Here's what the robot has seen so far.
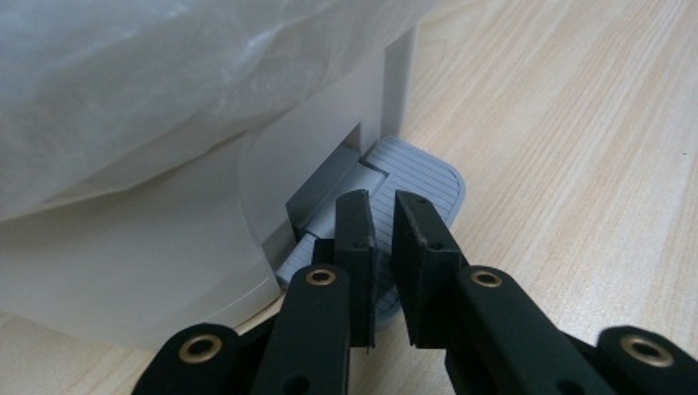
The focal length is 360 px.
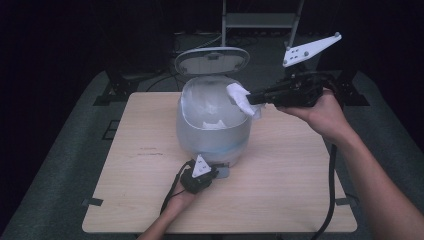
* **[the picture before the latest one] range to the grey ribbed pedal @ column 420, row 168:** 11.8 centimeters
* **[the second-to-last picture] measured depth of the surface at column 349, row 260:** 7.3 centimeters
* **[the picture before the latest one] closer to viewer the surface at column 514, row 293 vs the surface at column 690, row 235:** the surface at column 514, row 293
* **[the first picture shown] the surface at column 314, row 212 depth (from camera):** 10.4 centimeters
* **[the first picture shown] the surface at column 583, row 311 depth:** 11.0 centimeters
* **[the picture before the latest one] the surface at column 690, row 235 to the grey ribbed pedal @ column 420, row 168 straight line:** 9.7 centimeters
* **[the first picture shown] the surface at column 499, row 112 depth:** 16.7 centimeters
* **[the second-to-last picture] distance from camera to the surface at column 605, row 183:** 13.8 centimeters
